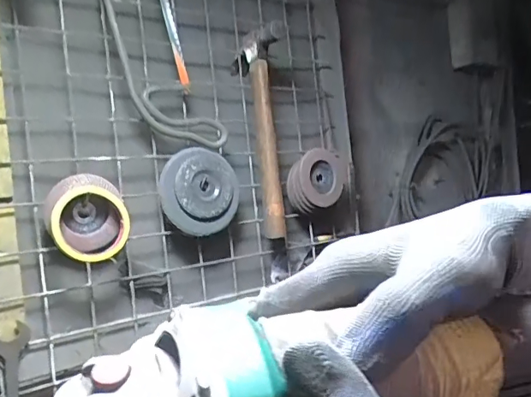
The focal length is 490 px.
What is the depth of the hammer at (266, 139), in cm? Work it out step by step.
Opposite edges: (266, 23), (267, 238)
Actual size across the view ≈ 35.3 cm
Size in pixels = sqrt((267 - 266)^2 + (238 - 23)^2) = 215 px
Depth = focal length * actual size / size in pixels = 490 * 35.3 / 215 = 80.5 cm
